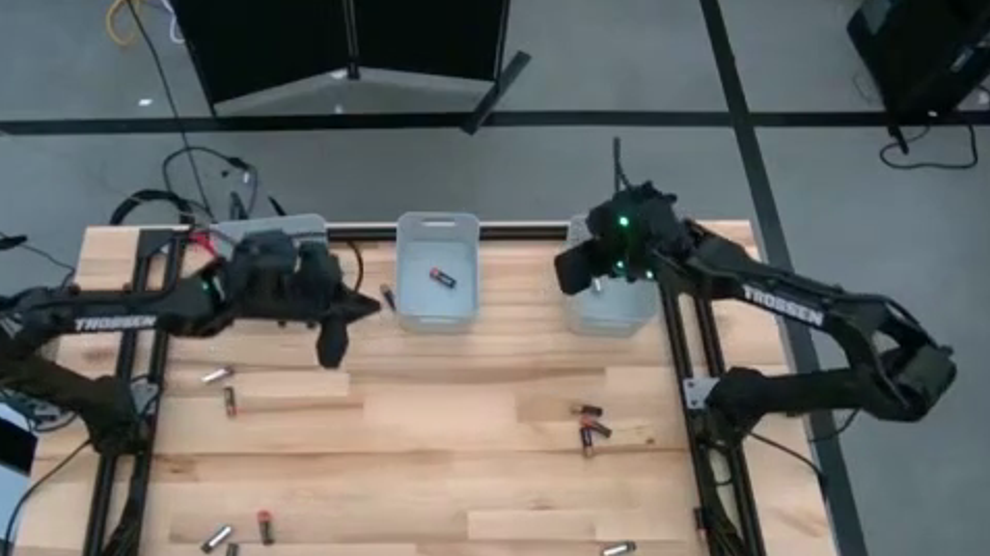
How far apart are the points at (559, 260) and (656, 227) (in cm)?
14.9
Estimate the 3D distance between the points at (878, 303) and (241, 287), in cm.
70.9
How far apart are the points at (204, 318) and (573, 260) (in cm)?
50.6
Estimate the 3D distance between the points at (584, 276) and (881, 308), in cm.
36.1
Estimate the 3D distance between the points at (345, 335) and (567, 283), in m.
0.33
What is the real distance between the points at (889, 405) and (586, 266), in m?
0.40
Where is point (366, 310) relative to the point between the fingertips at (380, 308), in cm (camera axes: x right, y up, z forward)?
-1.9, -0.4, -2.4
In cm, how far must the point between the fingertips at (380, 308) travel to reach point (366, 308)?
3.2
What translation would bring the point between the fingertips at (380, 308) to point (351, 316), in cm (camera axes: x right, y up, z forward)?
-3.9, -1.2, -2.4
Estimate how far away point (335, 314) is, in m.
0.88
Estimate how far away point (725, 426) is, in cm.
93.4
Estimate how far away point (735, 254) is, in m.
0.79
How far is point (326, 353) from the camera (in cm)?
85.2
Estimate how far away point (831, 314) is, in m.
0.69
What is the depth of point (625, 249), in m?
0.91
